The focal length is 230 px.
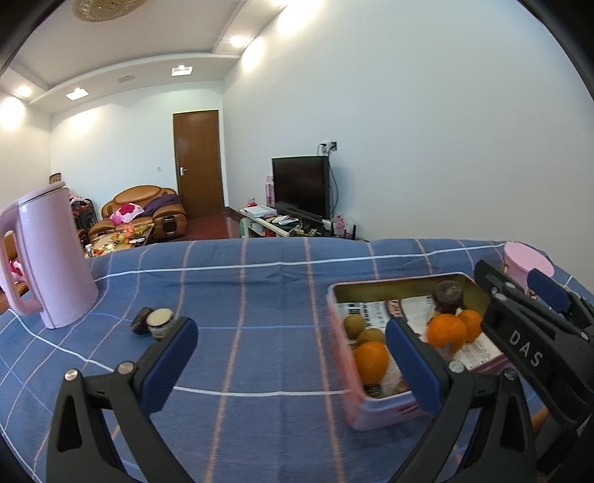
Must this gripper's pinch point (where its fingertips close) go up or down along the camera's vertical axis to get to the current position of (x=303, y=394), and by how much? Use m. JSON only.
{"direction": "down", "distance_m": 0.085}

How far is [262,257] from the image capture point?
310 millimetres

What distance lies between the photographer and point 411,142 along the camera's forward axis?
3.243 feet

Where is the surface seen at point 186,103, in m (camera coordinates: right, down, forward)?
(-1.949, -2.819, 3.232)

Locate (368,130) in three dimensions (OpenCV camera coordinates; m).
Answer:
(0.484, -0.771, 1.208)

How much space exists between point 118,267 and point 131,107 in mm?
4402

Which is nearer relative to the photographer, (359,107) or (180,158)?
(359,107)

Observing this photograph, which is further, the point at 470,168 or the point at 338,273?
the point at 470,168

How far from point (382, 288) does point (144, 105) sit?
15.294ft

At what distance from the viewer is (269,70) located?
1964mm

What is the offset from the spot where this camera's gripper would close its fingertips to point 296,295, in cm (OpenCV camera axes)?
(0.8, 1.8, 15.4)

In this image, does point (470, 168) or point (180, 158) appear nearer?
point (470, 168)

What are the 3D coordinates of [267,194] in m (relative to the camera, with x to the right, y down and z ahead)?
(-0.251, -0.634, 2.379)

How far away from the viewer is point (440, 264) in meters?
0.289

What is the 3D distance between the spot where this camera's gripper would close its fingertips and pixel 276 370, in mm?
99

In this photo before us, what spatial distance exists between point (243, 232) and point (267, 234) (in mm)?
676

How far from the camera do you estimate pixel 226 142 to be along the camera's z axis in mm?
3691

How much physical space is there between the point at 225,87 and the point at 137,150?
1.984 metres

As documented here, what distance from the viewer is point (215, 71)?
2921 millimetres

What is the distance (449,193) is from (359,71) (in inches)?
38.52

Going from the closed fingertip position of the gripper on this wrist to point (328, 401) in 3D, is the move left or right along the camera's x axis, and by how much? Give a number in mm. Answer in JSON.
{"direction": "right", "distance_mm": 32}

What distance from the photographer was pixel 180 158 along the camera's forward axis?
3533 mm

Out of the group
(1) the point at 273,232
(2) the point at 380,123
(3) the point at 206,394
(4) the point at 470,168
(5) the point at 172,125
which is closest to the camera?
(3) the point at 206,394

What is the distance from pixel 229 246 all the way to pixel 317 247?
128mm

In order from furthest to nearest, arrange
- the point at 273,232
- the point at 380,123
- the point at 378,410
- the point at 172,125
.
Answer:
the point at 172,125 > the point at 273,232 > the point at 380,123 > the point at 378,410

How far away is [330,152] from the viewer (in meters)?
1.548

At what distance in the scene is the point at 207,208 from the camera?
4.077 m
